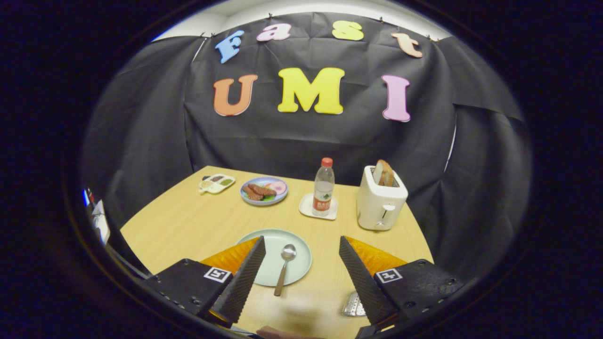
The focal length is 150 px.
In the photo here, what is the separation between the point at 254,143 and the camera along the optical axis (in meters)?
0.858

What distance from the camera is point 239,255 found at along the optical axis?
0.097 metres

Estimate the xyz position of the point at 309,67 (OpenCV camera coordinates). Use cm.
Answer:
(1.8, -66.9, 64.2)

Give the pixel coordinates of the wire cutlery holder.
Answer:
[354,304]

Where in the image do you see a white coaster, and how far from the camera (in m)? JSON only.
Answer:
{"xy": [308, 207], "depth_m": 0.559}

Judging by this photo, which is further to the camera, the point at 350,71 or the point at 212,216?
the point at 350,71

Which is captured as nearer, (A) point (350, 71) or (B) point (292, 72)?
(A) point (350, 71)

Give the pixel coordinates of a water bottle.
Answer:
[323, 187]

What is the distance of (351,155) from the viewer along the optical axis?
78.6 centimetres

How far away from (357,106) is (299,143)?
39.4 centimetres

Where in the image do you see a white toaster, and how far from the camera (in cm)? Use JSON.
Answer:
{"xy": [379, 203], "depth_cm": 39.0}

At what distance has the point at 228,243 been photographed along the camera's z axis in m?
0.365

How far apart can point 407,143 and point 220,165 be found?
3.937 feet

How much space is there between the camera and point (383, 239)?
39.1 cm

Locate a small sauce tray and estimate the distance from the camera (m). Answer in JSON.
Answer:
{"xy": [216, 183], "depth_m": 0.662}

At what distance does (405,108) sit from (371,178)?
0.553m

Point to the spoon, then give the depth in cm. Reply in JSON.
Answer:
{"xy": [284, 266], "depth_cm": 30.6}

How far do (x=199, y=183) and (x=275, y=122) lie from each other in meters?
0.576

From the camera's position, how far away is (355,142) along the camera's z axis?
0.756 metres

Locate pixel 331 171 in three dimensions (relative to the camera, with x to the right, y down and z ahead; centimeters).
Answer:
(7.7, -0.4, 44.6)

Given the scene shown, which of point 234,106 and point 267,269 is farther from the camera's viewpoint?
point 234,106

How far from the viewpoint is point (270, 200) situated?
54.1cm

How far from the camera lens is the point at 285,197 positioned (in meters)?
0.628
